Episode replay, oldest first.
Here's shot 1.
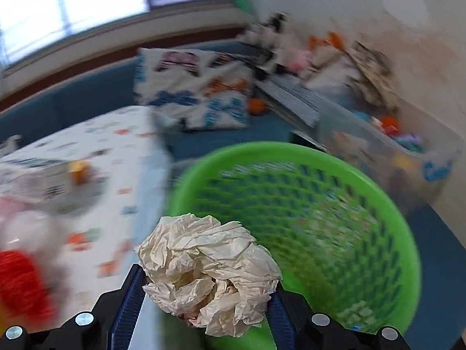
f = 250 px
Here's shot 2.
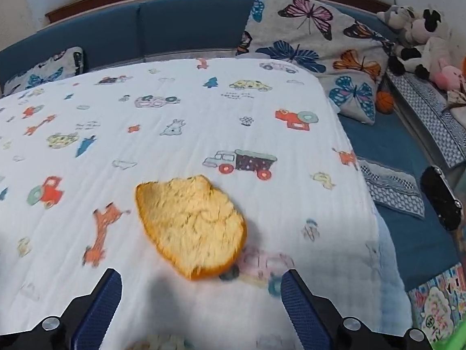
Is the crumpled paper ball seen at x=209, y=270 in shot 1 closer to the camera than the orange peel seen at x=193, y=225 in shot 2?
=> yep
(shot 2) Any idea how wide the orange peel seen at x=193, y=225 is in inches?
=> 2.1
